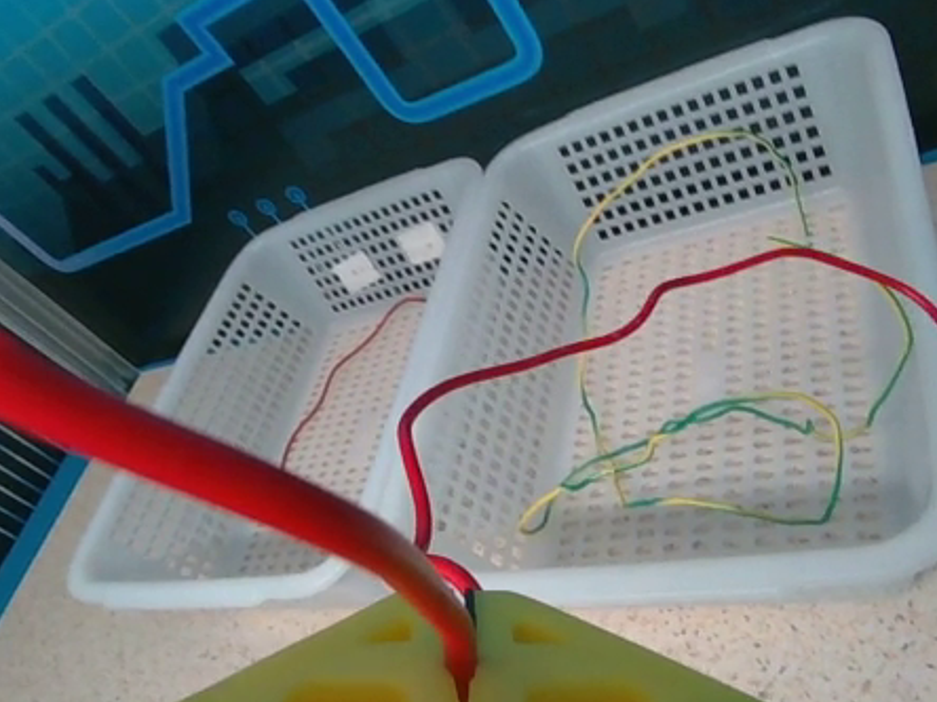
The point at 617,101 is 0.106 m above the work surface.
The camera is 0.385 m above the work surface.
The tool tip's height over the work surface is 0.309 m.
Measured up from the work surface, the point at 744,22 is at 0.122 m.
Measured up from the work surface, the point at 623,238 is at 0.016 m.
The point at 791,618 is 0.000 m above the work surface.
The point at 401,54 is 0.196 m above the work surface.
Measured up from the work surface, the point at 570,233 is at 0.035 m.
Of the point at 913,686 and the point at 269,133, the point at 913,686 is lower.
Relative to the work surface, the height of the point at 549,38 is 0.163 m.
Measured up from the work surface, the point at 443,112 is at 0.143 m.
